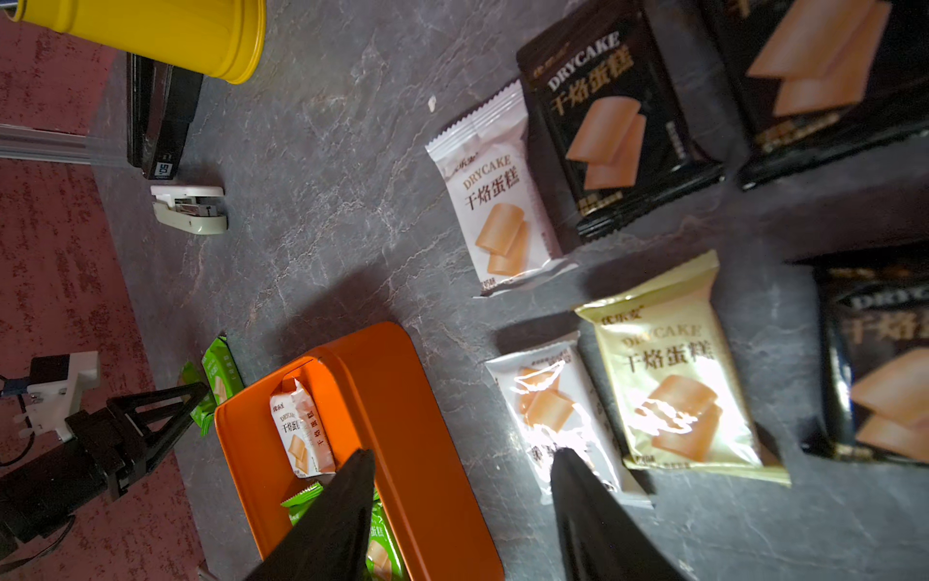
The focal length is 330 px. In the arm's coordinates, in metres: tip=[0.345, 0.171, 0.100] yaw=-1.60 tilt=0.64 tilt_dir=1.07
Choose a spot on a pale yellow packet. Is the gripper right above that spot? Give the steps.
Pale yellow packet: at (688, 426)
Going straight down, the gripper lands at: (548, 372)
Error right in the image ≈ 0.056 m
Error up in the image ≈ -0.008 m
Image right, in the arm's axes = (cos(yaw), sin(yaw)) = (cos(-1.60), sin(-1.60)) = (-0.029, -1.000)
Image up, in the arm's axes = (-sin(yaw), cos(yaw)) = (1.000, -0.029)
Move = error right · image right + error up · image up = 0.056 · (-0.029, -1.000) + (-0.008) · (1.000, -0.029) = (-0.010, -0.056) m
Target = tip + move = (0.345, 0.171) + (-0.010, -0.056) = (0.335, 0.115) m
Distance to move = √((-0.010)² + (-0.056)²) = 0.057 m
Lined up (within 0.02 m)? 0.057 ≥ 0.02, so no
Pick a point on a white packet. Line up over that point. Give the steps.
White packet: at (543, 380)
Going straight down, the gripper lands at: (548, 372)
Error right in the image ≈ -0.002 m
Error up in the image ≈ -0.005 m
Image right, in the arm's axes = (cos(yaw), sin(yaw)) = (cos(-1.60), sin(-1.60)) = (-0.029, -1.000)
Image up, in the arm's axes = (-sin(yaw), cos(yaw)) = (1.000, -0.029)
Move = error right · image right + error up · image up = -0.002 · (-0.029, -1.000) + (-0.005) · (1.000, -0.029) = (-0.005, 0.002) m
Target = tip + move = (0.345, 0.171) + (-0.005, 0.002) = (0.340, 0.173) m
Distance to move = √((-0.005)² + 0.002²) = 0.005 m
Lined up already (within 0.02 m)? 0.005 < 0.02, so yes
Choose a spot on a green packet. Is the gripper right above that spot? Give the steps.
Green packet: at (385, 561)
Going straight down, the gripper lands at: (548, 372)
Error right in the image ≈ -0.116 m
Error up in the image ≈ -0.173 m
Image right, in the arm's axes = (cos(yaw), sin(yaw)) = (cos(-1.60), sin(-1.60)) = (-0.029, -1.000)
Image up, in the arm's axes = (-sin(yaw), cos(yaw)) = (1.000, -0.029)
Move = error right · image right + error up · image up = -0.116 · (-0.029, -1.000) + (-0.173) · (1.000, -0.029) = (-0.170, 0.121) m
Target = tip + move = (0.345, 0.171) + (-0.170, 0.121) = (0.175, 0.292) m
Distance to move = √((-0.170)² + 0.121²) = 0.209 m
Lined up (within 0.02 m)? 0.209 ≥ 0.02, so no
